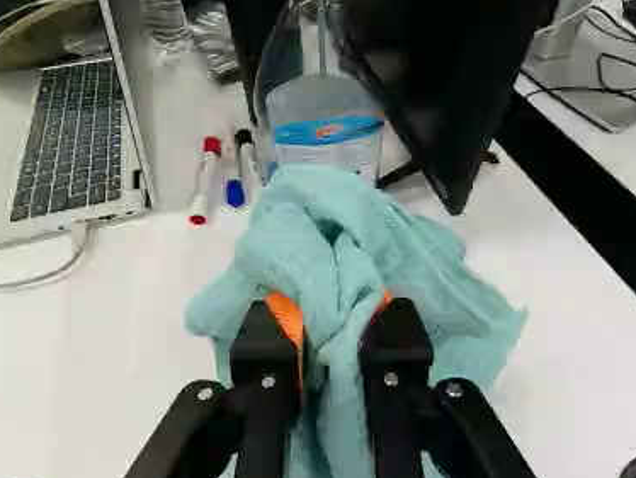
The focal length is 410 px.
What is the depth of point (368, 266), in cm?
14.8
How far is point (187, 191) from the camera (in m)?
0.436
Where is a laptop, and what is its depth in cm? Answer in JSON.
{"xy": [41, 147], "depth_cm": 45.9}
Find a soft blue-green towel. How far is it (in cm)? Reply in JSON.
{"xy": [329, 244], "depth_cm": 15.3}
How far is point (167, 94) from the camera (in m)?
0.546
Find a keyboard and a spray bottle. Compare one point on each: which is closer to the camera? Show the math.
Keyboard: pixel (68, 172), depth: about 43.4 cm
Spray bottle: pixel (318, 116), depth: about 32.3 cm
Compare the depths: 32.3 < 43.4
Answer: spray bottle
